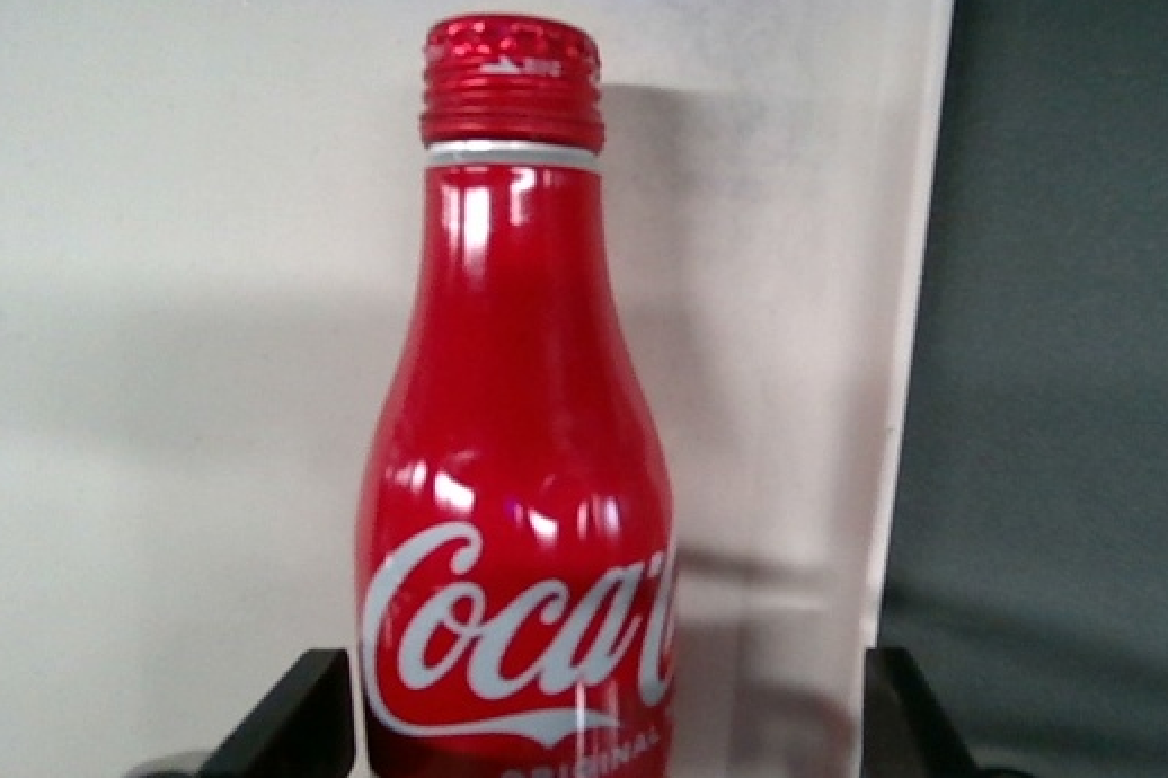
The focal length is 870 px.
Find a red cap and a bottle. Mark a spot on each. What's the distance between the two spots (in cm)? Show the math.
Red cap: at (510, 77), depth: about 12.1 cm
Bottle: at (515, 522), depth: about 11.8 cm
Offset across the image: about 6.1 cm
Depth offset = 12.1 - 11.8 = 0.3 cm
Distance = sqrt(offset across the image^2 + depth offset^2) = sqrt(6.1^2 + 0.3^2) = 6.1 cm
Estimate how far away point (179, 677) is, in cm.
19.0
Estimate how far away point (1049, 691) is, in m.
0.17
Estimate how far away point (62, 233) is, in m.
0.18
